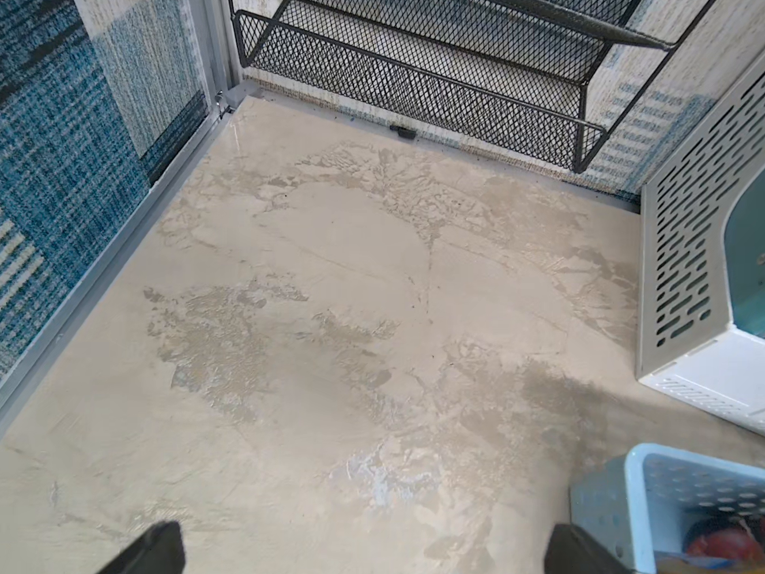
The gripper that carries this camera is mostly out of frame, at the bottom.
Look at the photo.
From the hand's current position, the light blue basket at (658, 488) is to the right.
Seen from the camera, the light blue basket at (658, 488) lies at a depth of 26.6 centimeters.
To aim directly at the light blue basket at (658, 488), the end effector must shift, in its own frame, down.
